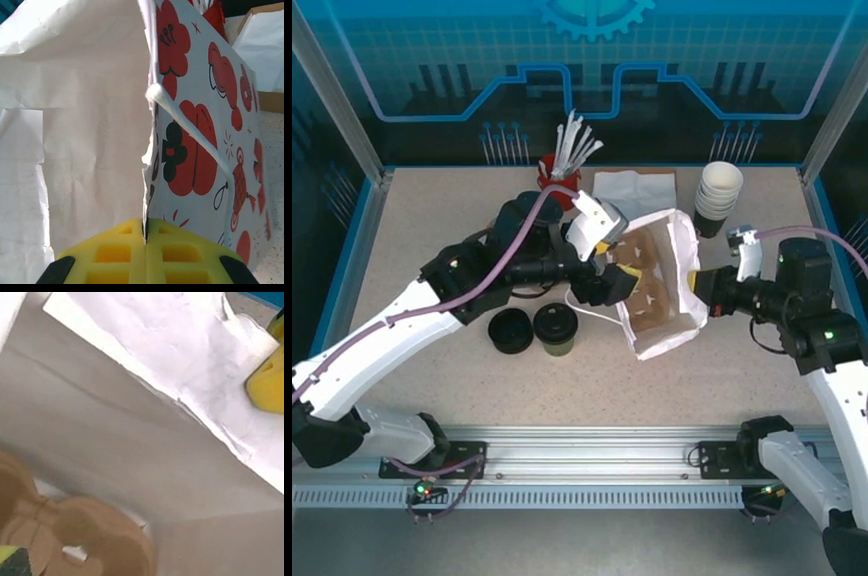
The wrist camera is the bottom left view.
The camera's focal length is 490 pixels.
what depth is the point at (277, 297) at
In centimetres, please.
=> Looks like 67.9 centimetres.
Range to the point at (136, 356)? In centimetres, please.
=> 20.2 centimetres from the camera.
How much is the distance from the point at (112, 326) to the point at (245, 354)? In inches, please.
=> About 2.2 inches apart.
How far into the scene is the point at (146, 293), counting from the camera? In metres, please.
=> Close to 0.188 metres.
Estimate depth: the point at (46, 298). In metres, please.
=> The depth is 0.190 metres.
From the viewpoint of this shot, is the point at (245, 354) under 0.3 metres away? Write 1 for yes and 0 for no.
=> 1
